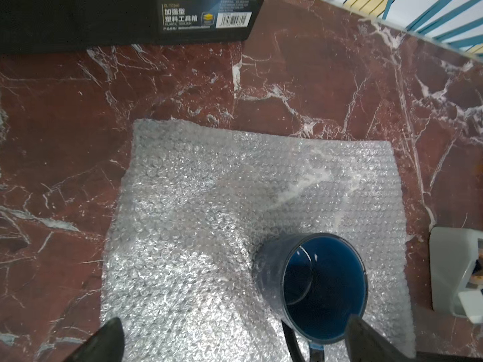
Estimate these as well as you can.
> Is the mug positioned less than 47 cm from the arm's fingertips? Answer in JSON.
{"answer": true}
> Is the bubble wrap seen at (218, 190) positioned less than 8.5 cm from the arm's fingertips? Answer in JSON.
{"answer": false}
